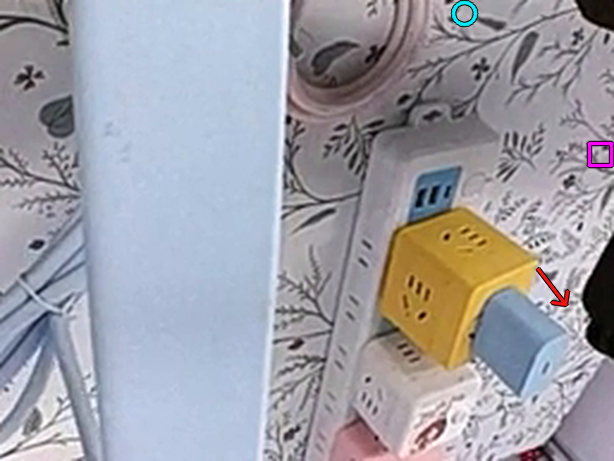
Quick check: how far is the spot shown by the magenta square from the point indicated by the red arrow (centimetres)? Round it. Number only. 16
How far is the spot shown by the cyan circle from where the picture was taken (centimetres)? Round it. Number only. 43
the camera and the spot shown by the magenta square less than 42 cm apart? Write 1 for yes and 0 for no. 0
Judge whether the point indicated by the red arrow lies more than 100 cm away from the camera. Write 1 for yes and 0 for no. 0
